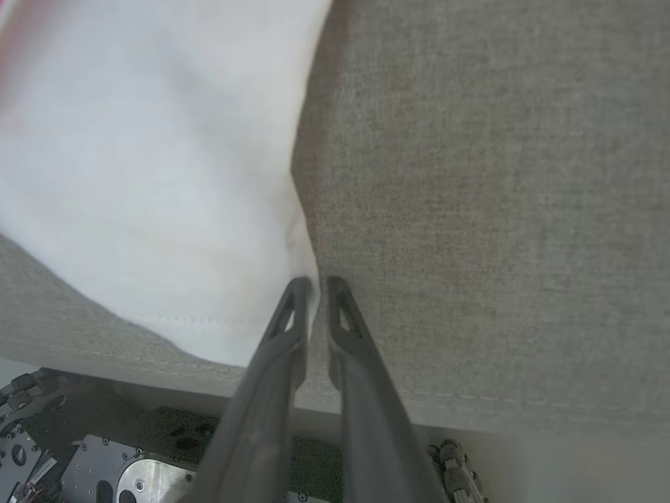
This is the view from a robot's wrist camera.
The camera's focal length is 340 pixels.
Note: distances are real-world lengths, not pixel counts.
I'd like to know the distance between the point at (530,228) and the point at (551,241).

Looks like 0.006 meters.

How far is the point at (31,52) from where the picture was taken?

The point at (31,52) sits about 0.085 meters away.

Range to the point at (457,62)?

Looks like 0.072 meters.

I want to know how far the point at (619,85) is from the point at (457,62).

Roughly 0.032 meters.

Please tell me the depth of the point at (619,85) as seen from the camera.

I'd estimate 0.068 meters.

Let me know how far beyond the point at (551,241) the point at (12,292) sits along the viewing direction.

The point at (12,292) is farther by 0.049 meters.

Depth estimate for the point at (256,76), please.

Estimated at 0.078 meters.

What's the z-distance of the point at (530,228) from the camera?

0.080 meters.

